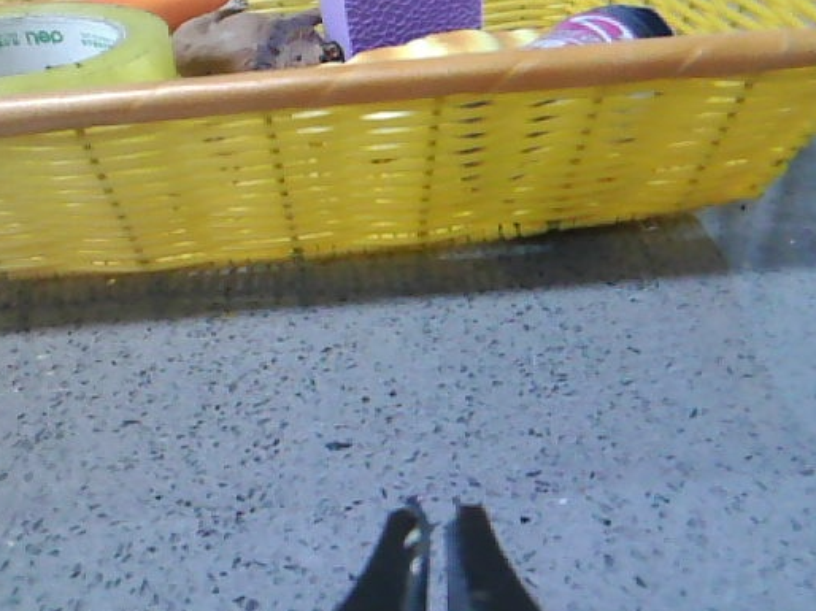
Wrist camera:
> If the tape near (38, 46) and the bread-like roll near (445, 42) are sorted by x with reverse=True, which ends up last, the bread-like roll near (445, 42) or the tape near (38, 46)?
the tape
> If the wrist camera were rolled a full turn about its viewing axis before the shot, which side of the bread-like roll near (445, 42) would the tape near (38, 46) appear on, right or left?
left
